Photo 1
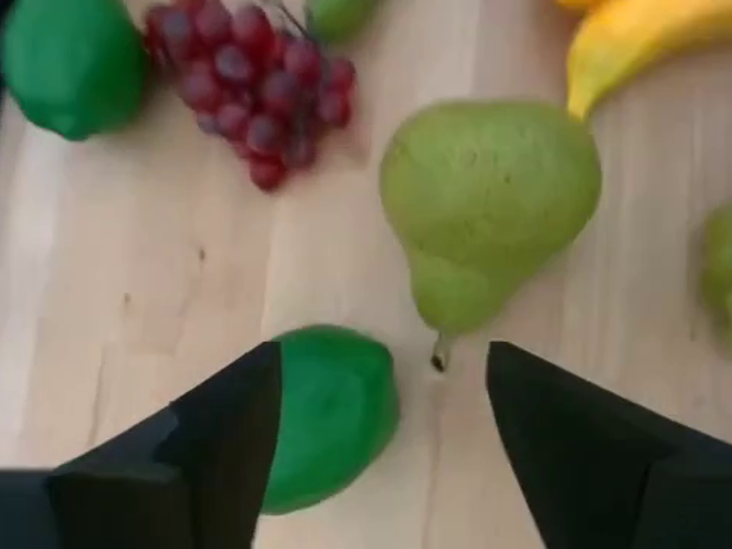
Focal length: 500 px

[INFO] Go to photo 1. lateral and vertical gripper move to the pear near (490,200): 0.035 m to the right / 0.025 m up
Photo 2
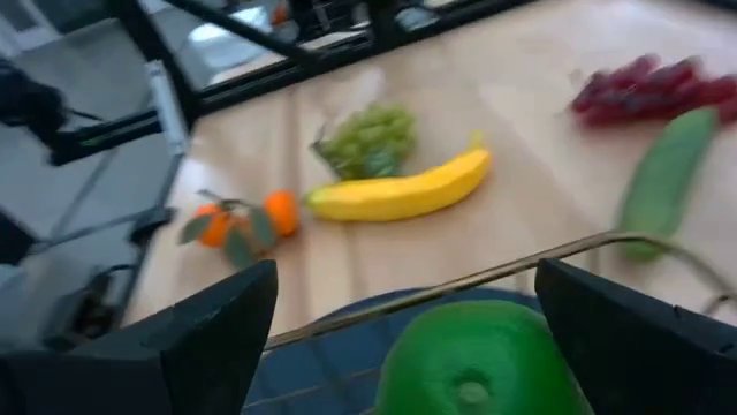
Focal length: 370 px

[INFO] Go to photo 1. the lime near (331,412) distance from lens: 0.175 m
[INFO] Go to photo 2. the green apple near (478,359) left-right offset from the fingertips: 0.017 m to the right
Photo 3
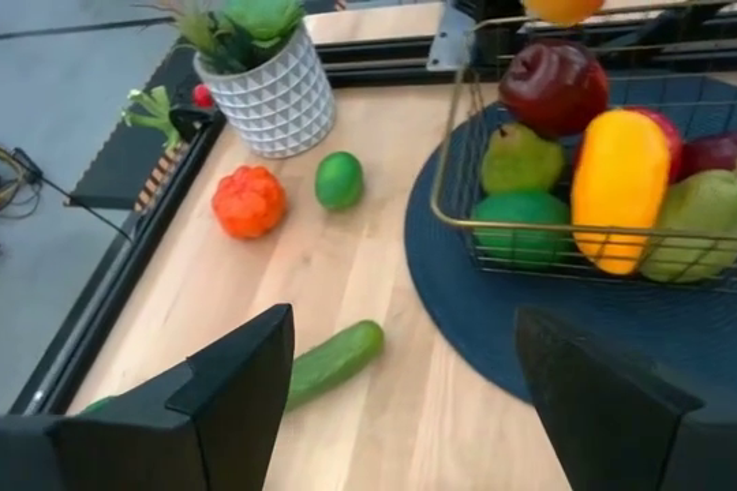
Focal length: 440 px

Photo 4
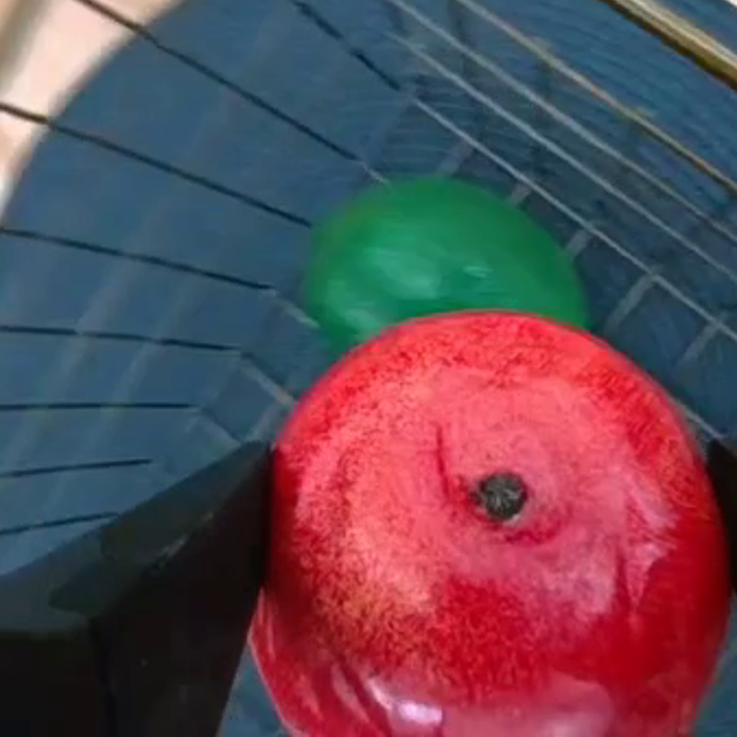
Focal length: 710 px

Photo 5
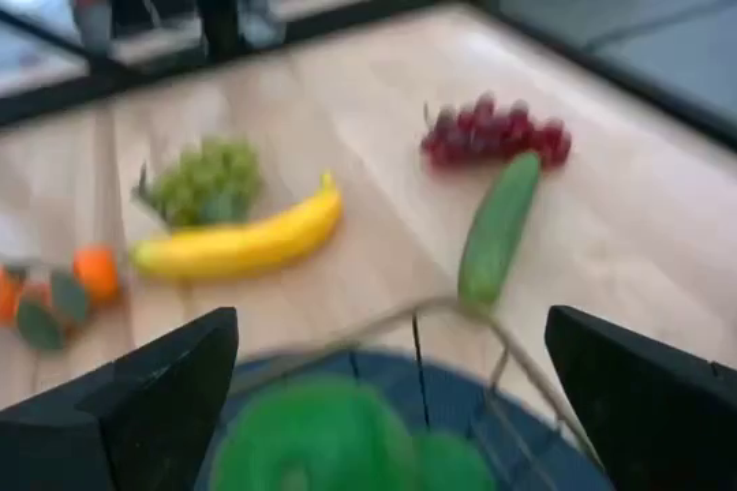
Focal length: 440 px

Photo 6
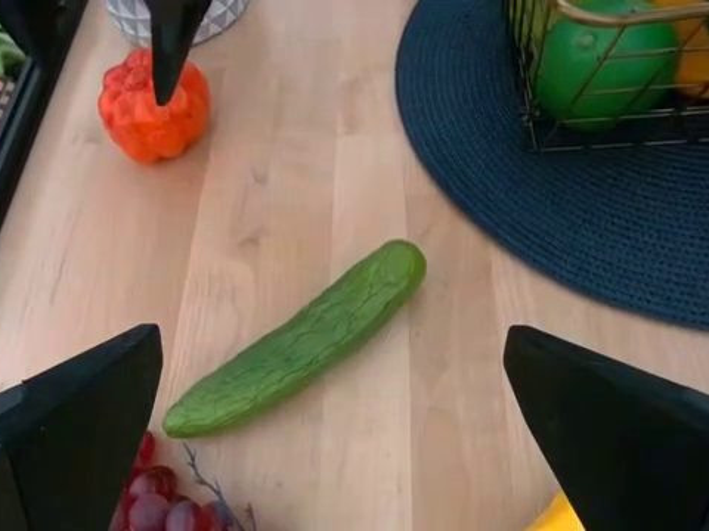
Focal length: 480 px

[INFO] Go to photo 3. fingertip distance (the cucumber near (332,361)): 0.261 m
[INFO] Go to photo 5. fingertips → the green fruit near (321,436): 0.051 m
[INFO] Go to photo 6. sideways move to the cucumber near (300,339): 0.005 m to the left
